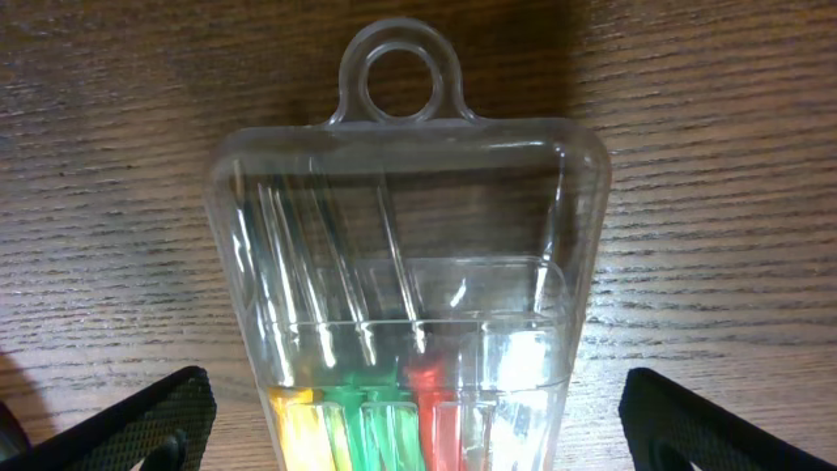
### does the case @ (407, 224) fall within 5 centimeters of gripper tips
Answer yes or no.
yes

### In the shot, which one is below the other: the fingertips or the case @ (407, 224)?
the fingertips

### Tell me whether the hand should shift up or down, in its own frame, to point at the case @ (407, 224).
up

